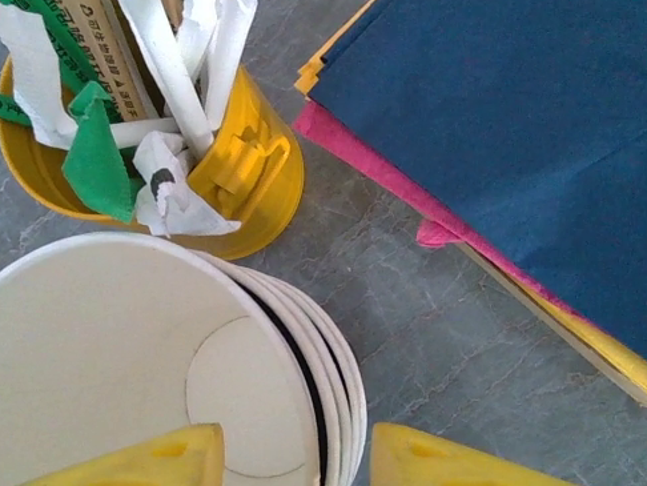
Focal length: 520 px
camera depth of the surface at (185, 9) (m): 0.111
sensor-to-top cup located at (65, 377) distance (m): 0.147
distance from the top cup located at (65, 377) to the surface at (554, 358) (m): 0.211
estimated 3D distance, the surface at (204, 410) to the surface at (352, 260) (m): 0.106
